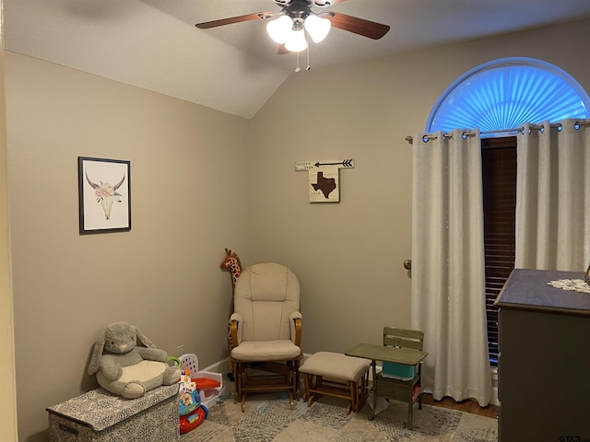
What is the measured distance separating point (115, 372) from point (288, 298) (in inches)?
61.2

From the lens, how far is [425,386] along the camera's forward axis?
357cm

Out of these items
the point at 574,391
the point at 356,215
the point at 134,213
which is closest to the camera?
the point at 574,391

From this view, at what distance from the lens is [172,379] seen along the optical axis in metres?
2.88

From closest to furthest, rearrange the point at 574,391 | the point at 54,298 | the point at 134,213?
the point at 574,391
the point at 54,298
the point at 134,213

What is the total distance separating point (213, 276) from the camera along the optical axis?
398 cm

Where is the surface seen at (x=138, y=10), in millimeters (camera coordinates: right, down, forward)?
(-904, -1219, 2689)

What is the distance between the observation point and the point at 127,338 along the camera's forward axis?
296 cm

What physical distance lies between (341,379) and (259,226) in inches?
65.8

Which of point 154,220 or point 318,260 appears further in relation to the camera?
point 318,260

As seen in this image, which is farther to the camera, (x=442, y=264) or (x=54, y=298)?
(x=442, y=264)

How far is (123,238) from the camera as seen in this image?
3145 millimetres

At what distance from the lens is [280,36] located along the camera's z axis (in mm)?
2254

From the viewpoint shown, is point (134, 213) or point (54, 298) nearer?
point (54, 298)

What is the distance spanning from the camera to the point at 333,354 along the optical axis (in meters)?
3.63

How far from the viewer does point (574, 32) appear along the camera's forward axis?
3080 mm

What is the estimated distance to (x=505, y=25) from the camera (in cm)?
311

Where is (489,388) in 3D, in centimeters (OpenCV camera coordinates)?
(140, 120, 334)

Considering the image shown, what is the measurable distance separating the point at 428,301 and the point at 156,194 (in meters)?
2.20

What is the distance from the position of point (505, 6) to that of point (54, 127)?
278 centimetres

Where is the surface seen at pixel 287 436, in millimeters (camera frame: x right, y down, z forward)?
(-51, 1407, 3025)

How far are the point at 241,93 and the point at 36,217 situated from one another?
204 cm

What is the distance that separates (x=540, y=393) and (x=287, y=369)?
2.58 metres
